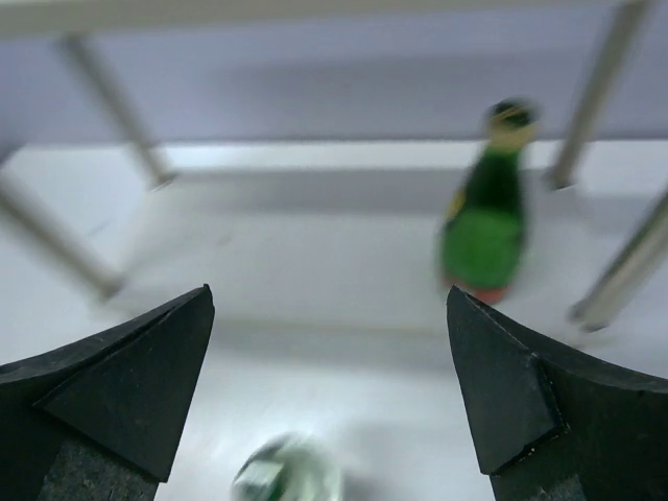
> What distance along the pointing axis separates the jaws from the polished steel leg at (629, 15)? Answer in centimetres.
24.1 cm
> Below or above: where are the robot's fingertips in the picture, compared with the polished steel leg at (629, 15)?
below
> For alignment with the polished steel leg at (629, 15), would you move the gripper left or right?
right
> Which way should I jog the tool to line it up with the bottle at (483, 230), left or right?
right
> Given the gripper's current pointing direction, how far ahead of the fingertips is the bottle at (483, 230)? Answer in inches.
4.4 in
